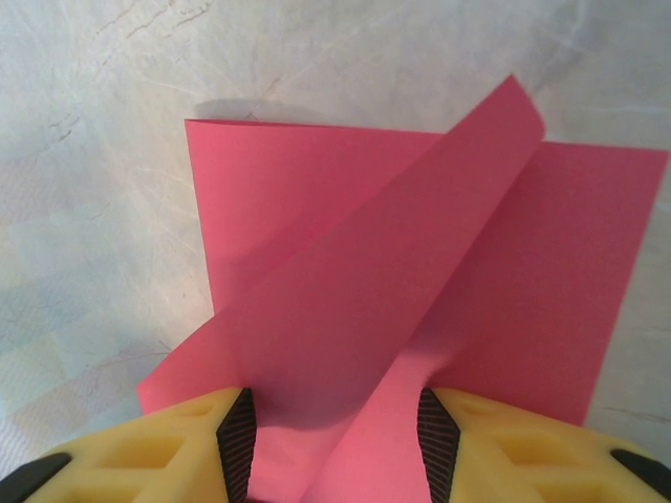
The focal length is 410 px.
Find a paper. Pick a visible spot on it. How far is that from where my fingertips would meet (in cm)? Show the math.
Where the fingertips would meet: at (337, 408), depth ≈ 9.3 cm
Paper: at (369, 280), depth ≈ 7.8 cm
Forward = object depth − fingertip depth = 7.8 − 9.3 = -1.5 cm
Right of the fingertips ≈ 0.6 cm
Down from the fingertips ≈ -3.0 cm
Distance = √(forward² + right² + down²) = √((-1.5)² + 0.6² + (-3.0)²) = 3.4 cm
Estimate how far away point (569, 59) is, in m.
0.058
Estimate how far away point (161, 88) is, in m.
0.102
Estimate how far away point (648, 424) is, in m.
0.069
